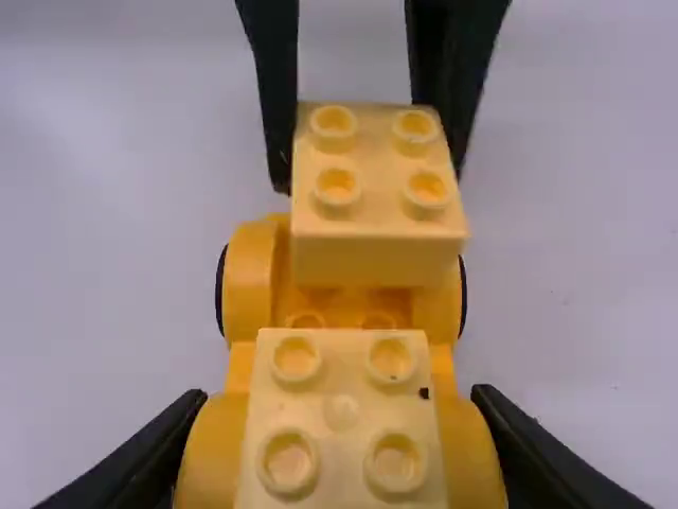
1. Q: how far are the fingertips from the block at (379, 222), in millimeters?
Close to 47 millimeters.
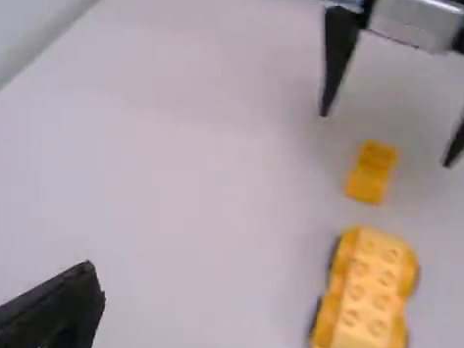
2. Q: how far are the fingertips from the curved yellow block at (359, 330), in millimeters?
Close to 160 millimeters.
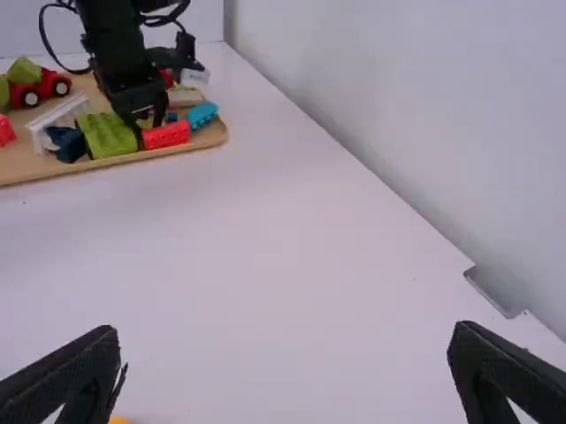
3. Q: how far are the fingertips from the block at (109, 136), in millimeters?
Close to 443 millimeters.
